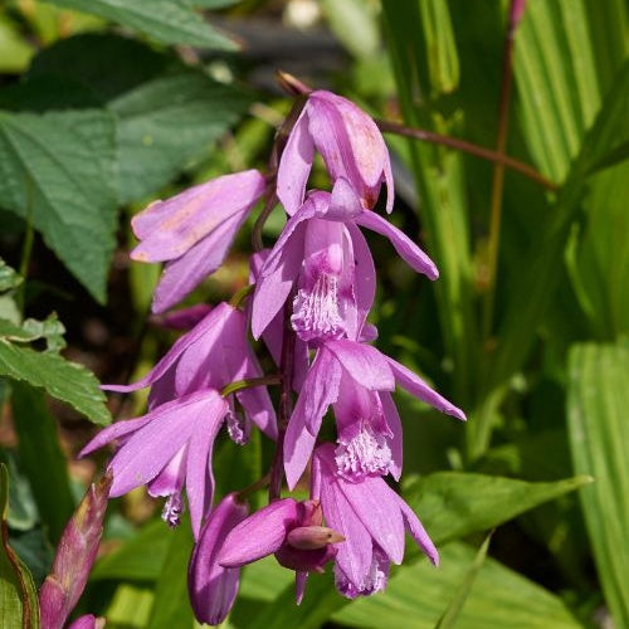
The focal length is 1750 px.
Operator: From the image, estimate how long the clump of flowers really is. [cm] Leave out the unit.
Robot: 13.4
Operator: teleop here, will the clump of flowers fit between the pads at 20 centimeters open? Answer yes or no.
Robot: Yes
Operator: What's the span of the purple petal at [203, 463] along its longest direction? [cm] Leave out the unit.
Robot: 3.6
